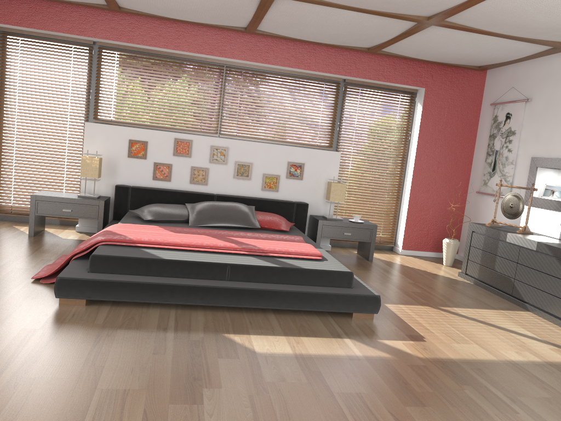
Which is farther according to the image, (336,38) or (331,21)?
(336,38)

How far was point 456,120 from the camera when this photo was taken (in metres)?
6.13

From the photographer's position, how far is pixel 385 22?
4.33 metres

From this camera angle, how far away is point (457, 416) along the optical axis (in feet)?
7.40

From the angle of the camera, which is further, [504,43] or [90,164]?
[90,164]

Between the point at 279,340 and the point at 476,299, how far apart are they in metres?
2.35

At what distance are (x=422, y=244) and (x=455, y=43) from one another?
262 cm

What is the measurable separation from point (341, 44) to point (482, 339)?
3.43 m

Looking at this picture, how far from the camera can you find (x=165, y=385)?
2229 millimetres

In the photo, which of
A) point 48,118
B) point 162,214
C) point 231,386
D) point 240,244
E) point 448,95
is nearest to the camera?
point 231,386

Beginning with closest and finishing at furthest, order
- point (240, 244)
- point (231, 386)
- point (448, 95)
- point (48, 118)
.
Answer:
point (231, 386) < point (240, 244) < point (48, 118) < point (448, 95)

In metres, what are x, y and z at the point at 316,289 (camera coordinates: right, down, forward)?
(0.26, 0.56, 3.44)

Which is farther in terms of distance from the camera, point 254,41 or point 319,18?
point 254,41

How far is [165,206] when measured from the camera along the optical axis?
4.88 metres

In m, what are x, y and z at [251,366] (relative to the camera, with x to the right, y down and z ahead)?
(-0.15, 0.81, 2.53)

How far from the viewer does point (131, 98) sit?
554 centimetres

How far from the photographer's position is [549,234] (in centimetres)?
484

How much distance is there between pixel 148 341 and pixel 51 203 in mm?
2797

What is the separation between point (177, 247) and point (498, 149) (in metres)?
4.06

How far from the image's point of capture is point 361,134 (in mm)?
6176

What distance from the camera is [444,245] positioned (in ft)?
19.1

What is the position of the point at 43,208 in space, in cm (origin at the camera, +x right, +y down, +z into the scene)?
(-238, -2, 486)

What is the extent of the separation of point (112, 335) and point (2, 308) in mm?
767
